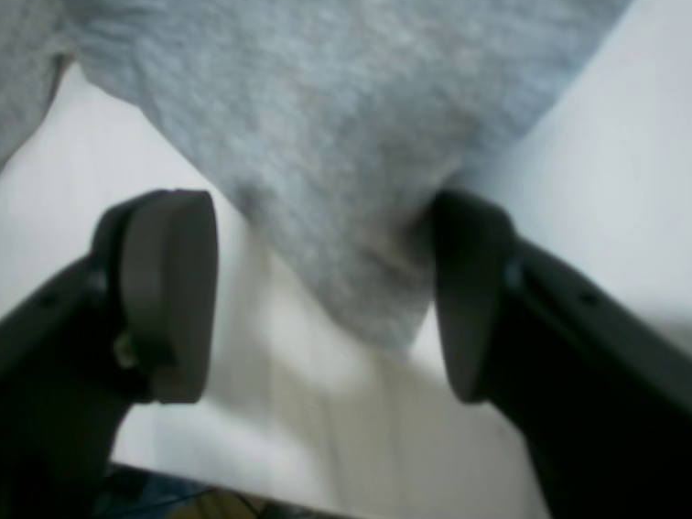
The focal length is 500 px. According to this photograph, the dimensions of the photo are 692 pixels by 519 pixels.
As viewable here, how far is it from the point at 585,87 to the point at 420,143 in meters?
0.034

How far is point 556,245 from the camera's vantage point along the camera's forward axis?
0.106 meters

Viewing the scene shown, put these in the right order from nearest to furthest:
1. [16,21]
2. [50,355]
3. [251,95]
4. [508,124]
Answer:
[50,355]
[508,124]
[251,95]
[16,21]

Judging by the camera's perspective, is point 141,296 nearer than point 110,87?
Yes

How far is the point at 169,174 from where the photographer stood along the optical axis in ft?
0.605

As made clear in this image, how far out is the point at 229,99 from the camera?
0.153m

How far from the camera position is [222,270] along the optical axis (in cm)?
17.1

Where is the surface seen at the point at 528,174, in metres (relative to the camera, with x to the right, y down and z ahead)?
(0.038, -0.018, 0.107)

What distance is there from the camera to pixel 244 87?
0.148 meters

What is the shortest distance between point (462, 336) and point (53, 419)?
6.5cm

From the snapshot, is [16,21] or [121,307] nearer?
[121,307]

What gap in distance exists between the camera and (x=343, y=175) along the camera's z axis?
4.99 inches

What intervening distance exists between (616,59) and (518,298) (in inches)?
2.07

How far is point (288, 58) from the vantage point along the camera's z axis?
137 millimetres

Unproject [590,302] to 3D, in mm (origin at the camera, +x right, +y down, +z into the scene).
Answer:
(35, 6, 73)

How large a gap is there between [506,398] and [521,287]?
20mm

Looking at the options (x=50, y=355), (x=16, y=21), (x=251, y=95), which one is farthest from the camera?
(x=16, y=21)

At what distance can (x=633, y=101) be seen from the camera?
0.308 ft

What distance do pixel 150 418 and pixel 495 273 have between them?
18.9 centimetres

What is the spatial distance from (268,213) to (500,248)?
83mm

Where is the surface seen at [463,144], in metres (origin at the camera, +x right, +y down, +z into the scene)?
(0.025, -0.025, 0.109)

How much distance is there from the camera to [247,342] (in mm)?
168

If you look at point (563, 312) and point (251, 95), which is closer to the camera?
point (563, 312)
